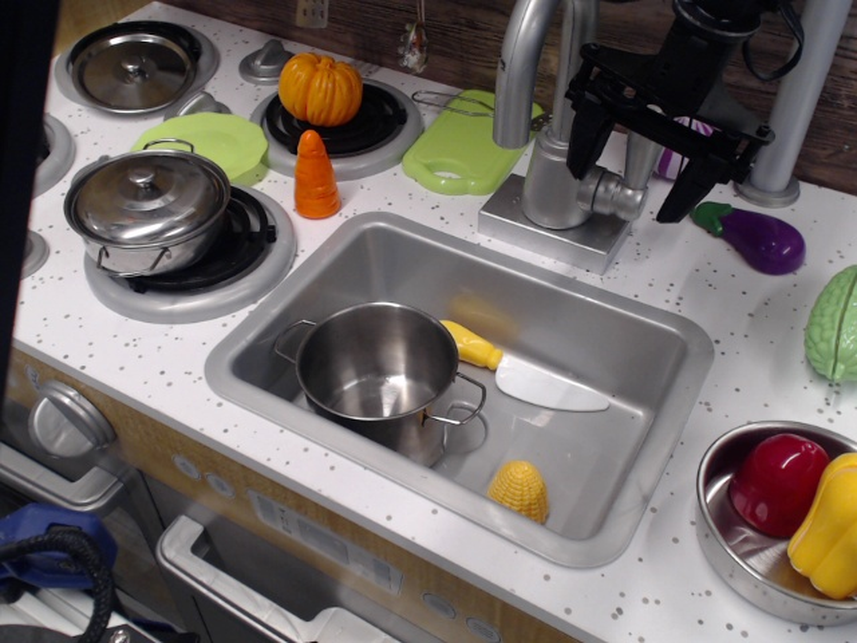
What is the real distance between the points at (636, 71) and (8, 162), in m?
0.33
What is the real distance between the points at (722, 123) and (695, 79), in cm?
2.7
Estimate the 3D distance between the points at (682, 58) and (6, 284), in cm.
32.0
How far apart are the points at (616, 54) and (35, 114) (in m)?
0.33
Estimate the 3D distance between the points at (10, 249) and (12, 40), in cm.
3.6
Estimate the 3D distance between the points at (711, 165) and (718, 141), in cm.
1.2
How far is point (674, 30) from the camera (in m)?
0.37
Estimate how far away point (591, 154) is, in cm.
44.4
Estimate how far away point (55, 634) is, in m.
0.26
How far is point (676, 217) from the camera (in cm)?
43.1
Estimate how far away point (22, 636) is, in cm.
26.1
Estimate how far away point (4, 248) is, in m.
0.14
